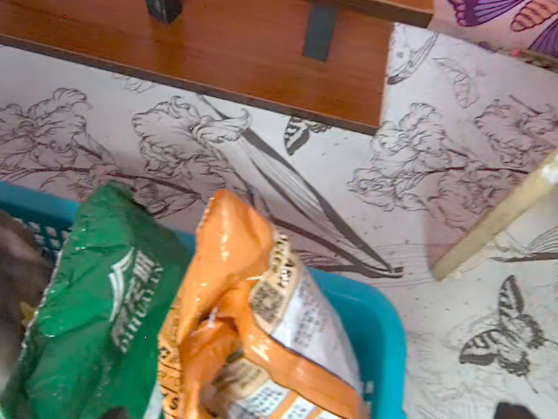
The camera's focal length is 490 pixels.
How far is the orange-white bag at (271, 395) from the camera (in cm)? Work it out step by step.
Actual size ≈ 9.4 cm
Edges: (166, 418), (359, 377)
Size in the image = √((359 - 166)² + (418 - 377)²) = 197 px
Distance from the camera = focal length · actual size / size in the image = 490 · 9.4 / 197 = 23.4 cm
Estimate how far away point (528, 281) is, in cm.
44.1
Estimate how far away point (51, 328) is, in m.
0.216
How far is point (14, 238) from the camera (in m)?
0.239
